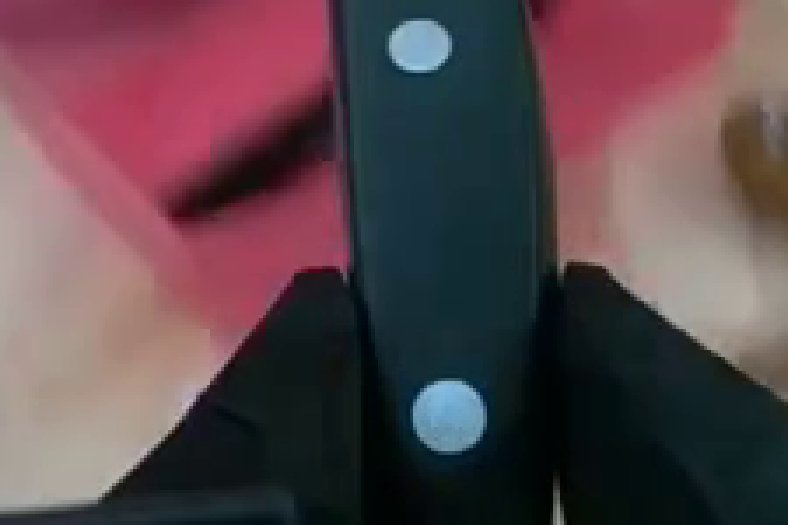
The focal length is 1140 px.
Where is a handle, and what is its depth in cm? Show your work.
Location: (443, 141)
Edge pixels: (340, 132), (542, 116)
Size in pixels = √((542 - 340)² + (132 - 116)²) = 203 px
Actual size ≈ 1.9 cm
Distance from the camera = focal length × actual size / size in pixels = 1140 × 1.9 / 203 = 10.7 cm
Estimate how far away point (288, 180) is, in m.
0.400
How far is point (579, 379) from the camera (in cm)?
8.7
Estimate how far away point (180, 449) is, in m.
0.070
